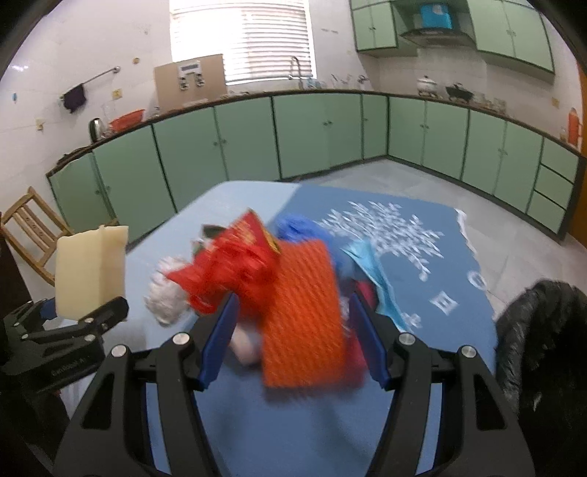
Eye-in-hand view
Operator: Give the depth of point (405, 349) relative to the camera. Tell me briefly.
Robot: The camera is 0.063 metres from point (405, 349).
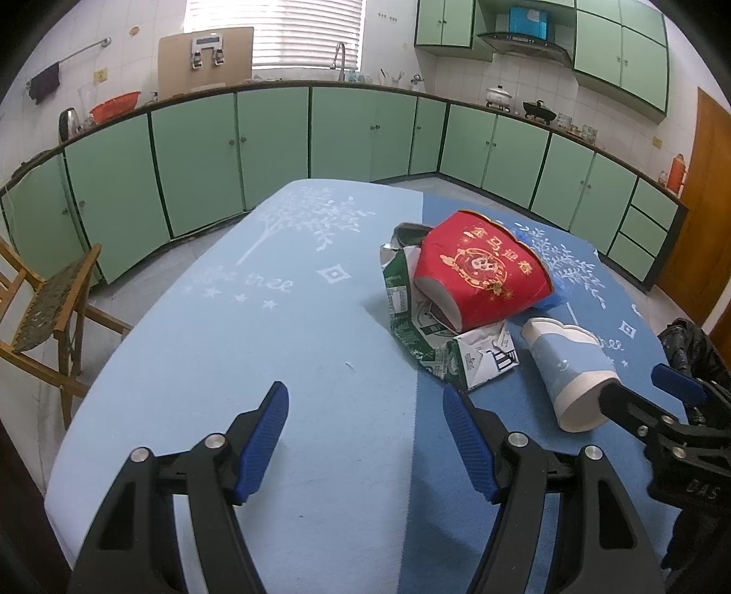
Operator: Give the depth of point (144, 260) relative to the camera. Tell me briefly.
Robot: The camera is 1.094 metres from point (144, 260).
